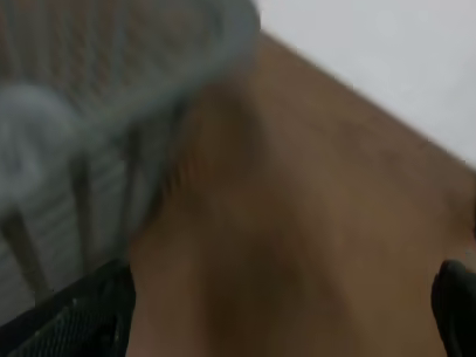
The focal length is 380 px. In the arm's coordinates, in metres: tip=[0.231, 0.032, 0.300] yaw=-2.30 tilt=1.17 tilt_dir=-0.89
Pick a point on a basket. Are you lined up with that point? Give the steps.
Basket: at (74, 29)
Where the gripper would land if lowered vertically: below the picture
Offset right in the picture ≈ -0.142 m
Offset up in the picture ≈ 0.273 m
Picture right, in the arm's axes = (cos(yaw), sin(yaw)) = (cos(-2.30), sin(-2.30)) = (-0.666, -0.746)
Picture up, in the arm's axes = (-sin(yaw), cos(yaw)) = (0.746, -0.666)
Move = offset right × picture right + offset up × picture up = -0.142 × (-0.666, -0.746) + 0.273 × (0.746, -0.666) = (0.298, -0.076) m
New position = tip + move = (0.231, 0.032) + (0.298, -0.076) = (0.529, -0.044) m
Length of the move = √(0.298² + (-0.076)²) = 0.308 m
Lined up (within 0.02 m)? 0.308 ≥ 0.02, so no
